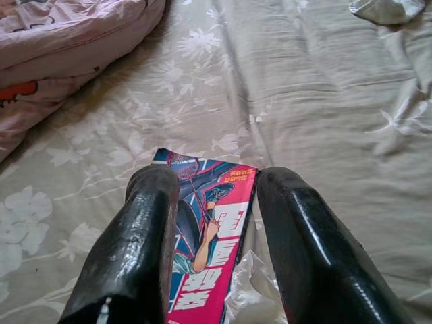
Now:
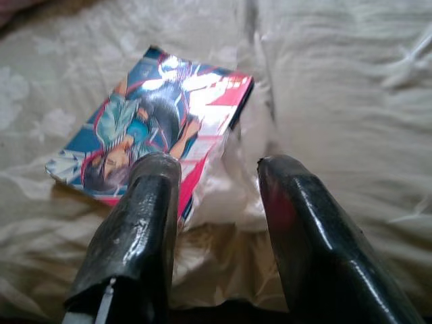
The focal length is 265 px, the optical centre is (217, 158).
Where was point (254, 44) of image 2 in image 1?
[251, 130]
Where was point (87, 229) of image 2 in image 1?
out of view
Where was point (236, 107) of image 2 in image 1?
[248, 202]
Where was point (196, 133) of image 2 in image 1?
[215, 235]
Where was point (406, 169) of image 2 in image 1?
[412, 240]
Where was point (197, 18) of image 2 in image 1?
[195, 109]
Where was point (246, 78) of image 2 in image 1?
[251, 170]
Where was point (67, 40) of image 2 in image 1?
[79, 148]
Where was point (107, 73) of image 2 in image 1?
[122, 179]
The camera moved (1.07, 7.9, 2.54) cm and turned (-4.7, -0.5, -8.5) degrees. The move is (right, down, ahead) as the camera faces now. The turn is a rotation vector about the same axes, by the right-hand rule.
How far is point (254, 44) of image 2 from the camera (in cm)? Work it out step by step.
In image 1: (251, 130)
Lens distortion: small
With the camera's turn undone = (251, 130) rotated by (4.7, 0.5, 8.5) degrees = (259, 113)
Disparity in y = 113 - 44 = 69 px
Pixels from centre = 113 - 158 = -45 px
Depth = (focal length * move down - pixels from centre * move ahead) / disparity = (265 * 7.9 - (-45) * 2.54) / 69 = (2093.5 - (-114.3)) / 69 = 2207.8 / 69 = 32.0 cm
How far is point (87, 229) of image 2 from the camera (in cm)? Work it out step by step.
In image 1: out of view, so can't triangulate
Depth by eye ~ 22.3 cm
